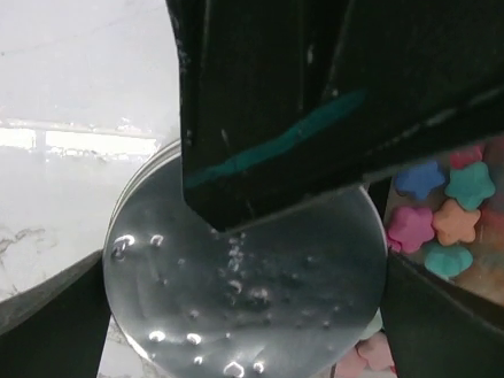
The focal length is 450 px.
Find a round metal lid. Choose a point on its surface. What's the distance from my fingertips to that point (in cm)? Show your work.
Where the fingertips would meet: pixel (244, 265), depth ≈ 14.9 cm
Round metal lid: pixel (248, 310), depth ≈ 13.5 cm
Forward = object depth − fingertip depth = 13.5 − 14.9 = -1.4 cm
Right of the fingertips ≈ 0.1 cm
Down from the fingertips ≈ 1.2 cm
Distance = √(forward² + right² + down²) = √((-1.4)² + 0.1² + 1.2²) = 1.8 cm
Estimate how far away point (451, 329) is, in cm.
9.4
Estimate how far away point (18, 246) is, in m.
0.234
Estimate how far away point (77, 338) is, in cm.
11.6
